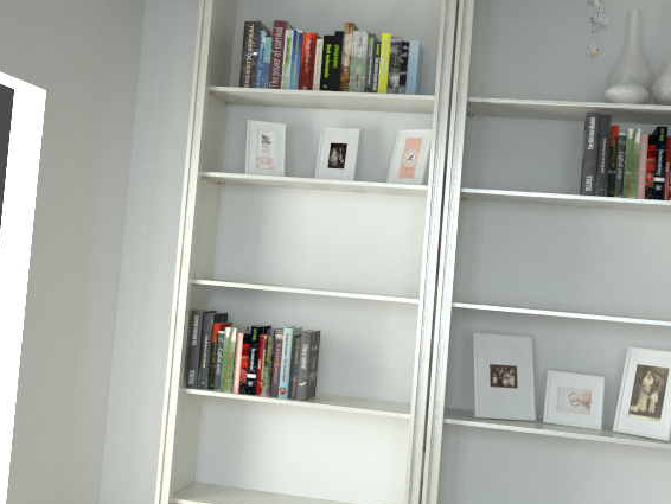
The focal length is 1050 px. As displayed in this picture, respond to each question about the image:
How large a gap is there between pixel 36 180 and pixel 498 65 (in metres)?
1.81

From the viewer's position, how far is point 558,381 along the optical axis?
3893 millimetres

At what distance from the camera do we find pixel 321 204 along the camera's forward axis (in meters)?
4.19

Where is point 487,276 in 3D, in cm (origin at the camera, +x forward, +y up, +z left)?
(406, -9, -58)

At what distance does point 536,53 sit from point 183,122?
1.44m

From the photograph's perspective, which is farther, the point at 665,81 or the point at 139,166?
the point at 139,166

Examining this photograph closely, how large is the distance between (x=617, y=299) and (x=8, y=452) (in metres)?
2.25

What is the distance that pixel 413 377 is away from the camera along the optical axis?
4.11 meters

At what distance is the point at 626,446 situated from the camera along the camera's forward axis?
13.0 ft

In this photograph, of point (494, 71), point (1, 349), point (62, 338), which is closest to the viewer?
point (1, 349)

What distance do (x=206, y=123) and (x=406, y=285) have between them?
1.00 m

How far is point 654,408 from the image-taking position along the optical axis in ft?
12.2

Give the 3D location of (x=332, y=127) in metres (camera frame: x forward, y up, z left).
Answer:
(4.11, 0.49, 0.01)

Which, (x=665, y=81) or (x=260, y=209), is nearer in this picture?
(x=665, y=81)

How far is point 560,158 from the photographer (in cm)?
403

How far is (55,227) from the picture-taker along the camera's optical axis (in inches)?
146

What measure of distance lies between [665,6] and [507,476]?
1.86 meters

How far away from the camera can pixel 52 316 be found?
3.75m

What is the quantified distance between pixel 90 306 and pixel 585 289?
189 centimetres

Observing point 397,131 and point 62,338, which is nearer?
point 62,338

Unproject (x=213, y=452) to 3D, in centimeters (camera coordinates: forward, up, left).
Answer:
(424, -80, 49)

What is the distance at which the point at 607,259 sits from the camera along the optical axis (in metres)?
3.99

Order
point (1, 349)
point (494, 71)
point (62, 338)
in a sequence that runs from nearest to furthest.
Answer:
point (1, 349) < point (62, 338) < point (494, 71)
